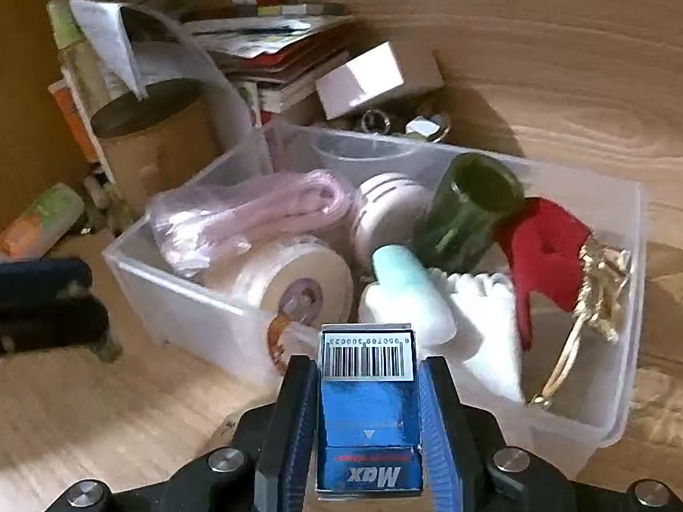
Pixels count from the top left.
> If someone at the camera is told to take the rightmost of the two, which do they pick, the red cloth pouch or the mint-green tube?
the red cloth pouch
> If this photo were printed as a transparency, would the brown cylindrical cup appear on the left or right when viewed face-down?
right
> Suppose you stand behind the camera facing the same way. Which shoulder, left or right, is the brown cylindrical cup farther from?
right
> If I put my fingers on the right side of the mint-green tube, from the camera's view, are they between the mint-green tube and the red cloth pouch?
yes
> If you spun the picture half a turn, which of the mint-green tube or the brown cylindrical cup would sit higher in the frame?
the mint-green tube
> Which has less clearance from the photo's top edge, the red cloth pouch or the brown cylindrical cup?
the brown cylindrical cup
